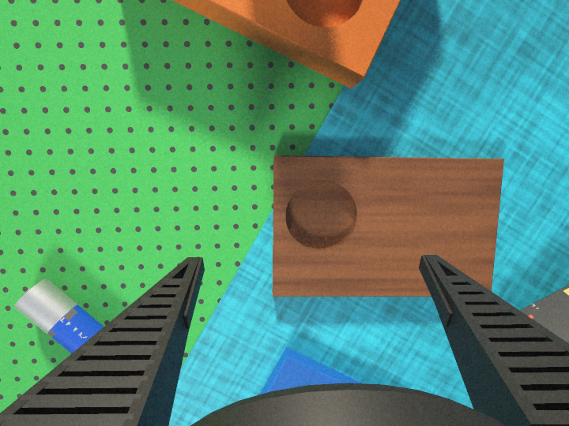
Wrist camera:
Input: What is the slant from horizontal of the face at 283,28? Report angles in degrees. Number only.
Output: 0
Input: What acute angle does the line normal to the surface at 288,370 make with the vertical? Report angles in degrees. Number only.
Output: 0
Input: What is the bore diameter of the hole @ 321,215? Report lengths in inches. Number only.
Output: 1.4
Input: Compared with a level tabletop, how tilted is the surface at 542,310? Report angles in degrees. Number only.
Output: 65
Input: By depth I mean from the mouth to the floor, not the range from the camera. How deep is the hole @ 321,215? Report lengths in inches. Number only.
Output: 0.2
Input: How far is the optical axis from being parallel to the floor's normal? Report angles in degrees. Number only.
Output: 9
